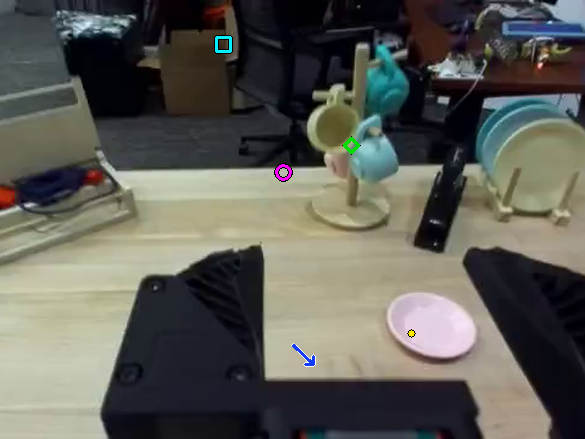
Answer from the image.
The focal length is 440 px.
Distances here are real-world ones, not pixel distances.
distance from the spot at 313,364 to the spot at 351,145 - 24 cm.
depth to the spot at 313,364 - 39 cm.
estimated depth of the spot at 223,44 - 297 cm.
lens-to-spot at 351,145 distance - 50 cm.
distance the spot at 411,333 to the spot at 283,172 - 34 cm.
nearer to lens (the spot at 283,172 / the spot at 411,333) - The spot at 411,333.
